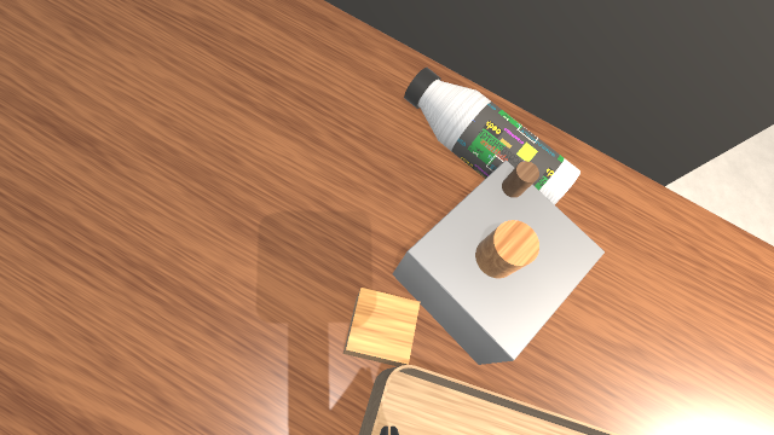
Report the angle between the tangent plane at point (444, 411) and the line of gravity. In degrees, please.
90
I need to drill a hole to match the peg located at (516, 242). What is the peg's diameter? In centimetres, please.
2.6
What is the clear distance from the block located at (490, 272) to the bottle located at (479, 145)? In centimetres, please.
0.6
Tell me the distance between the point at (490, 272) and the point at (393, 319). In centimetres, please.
6.5
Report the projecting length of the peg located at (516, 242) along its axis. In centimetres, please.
3.1
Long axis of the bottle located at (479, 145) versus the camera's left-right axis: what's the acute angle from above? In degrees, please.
40
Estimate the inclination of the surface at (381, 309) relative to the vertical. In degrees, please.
90
